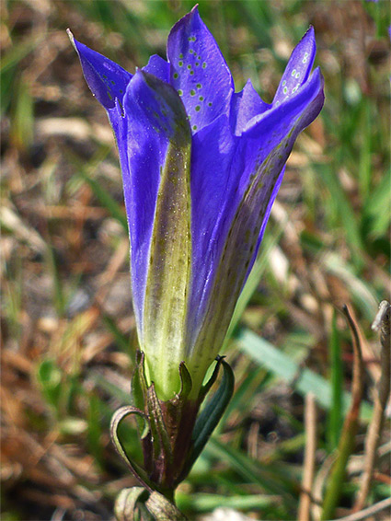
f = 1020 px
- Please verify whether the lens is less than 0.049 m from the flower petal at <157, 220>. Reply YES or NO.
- NO
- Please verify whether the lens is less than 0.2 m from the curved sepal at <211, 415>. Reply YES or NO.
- YES
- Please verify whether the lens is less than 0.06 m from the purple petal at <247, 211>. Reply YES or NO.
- NO
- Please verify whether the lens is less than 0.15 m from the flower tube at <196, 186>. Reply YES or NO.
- YES
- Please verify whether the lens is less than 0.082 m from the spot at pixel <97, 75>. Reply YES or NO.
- NO
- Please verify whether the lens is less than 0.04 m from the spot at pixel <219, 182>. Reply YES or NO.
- NO
